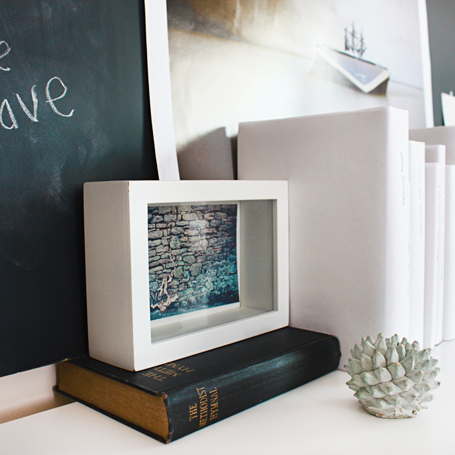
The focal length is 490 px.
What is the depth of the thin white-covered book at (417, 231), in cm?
67.7
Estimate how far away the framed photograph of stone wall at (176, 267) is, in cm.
58.9
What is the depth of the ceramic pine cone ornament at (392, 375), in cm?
50.1
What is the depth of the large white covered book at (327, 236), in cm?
64.7
